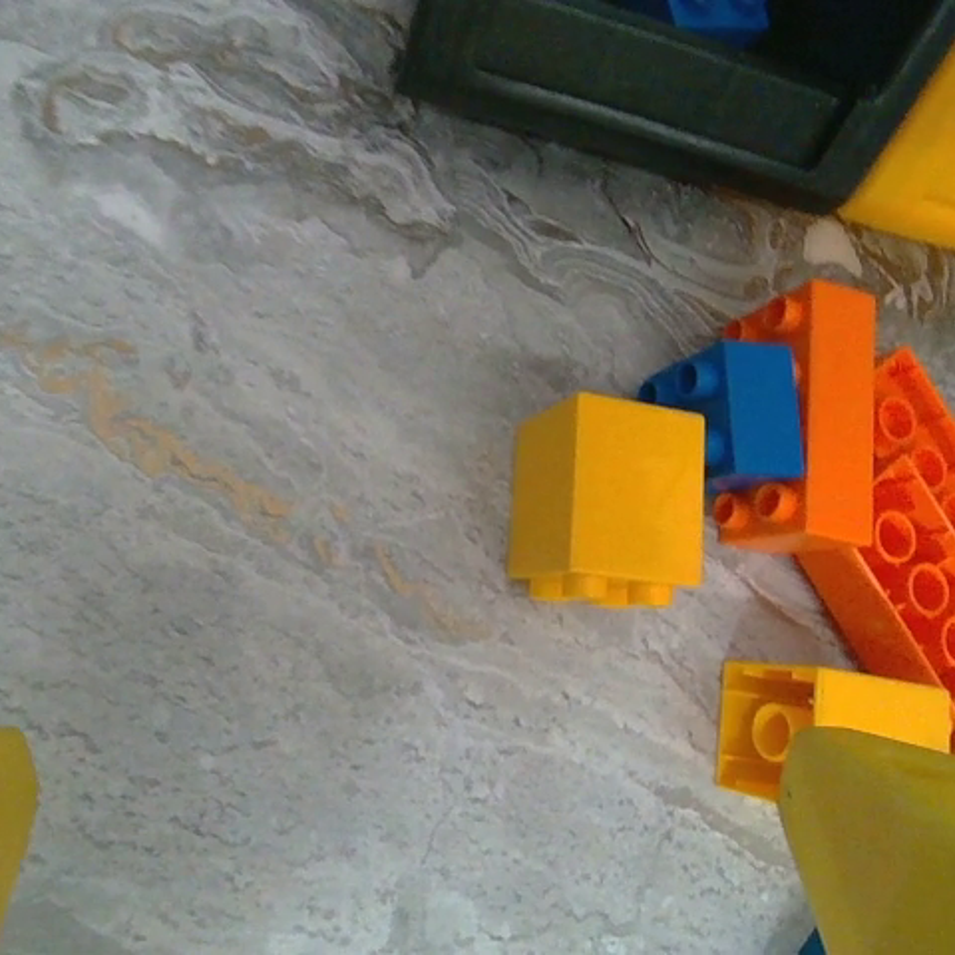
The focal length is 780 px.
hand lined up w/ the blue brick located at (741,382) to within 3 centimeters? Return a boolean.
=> false
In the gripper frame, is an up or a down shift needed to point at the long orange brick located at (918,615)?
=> down
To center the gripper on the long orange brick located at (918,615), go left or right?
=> right
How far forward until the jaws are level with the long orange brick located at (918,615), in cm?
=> 9.6 centimeters
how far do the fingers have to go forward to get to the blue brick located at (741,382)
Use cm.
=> 10.2 centimeters
